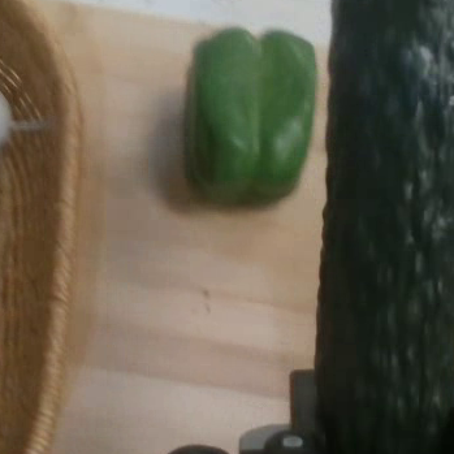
[request] In photo terms, if a rope tied to the cucumber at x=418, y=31 is pulled leftwards, does the cucumber move toward the centre or away from the centre? Answer in JSON.
[reply] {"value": "toward the centre"}
[request] Pulling the cucumber toward the side edge of the photo it's closest to: right or left? Answer in JSON.
[reply] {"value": "right"}
[request] Does `assert z(the cucumber) >= z(the bell pepper at x=250, y=109)` pass, with z the distance along the camera's optical axis? Answer in JSON.
[reply] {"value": "no"}
